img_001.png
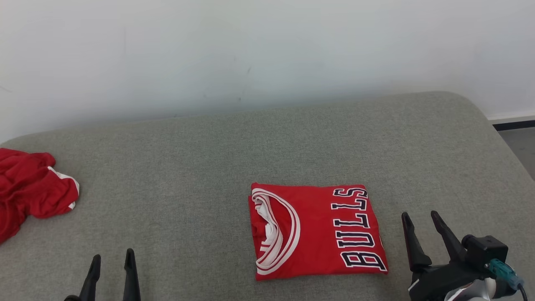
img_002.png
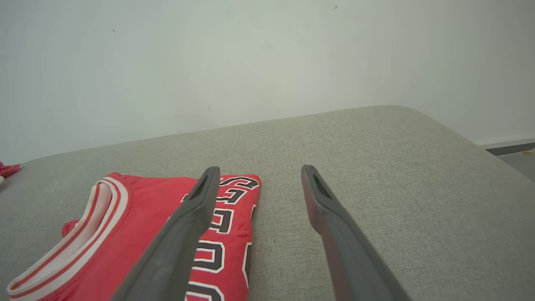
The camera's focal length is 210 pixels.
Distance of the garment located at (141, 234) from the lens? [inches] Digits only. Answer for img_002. 7.5
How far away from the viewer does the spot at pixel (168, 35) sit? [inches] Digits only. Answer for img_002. 20.7
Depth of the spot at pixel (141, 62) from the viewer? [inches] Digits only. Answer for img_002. 22.0
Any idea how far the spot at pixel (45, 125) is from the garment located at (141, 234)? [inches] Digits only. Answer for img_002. 31.7
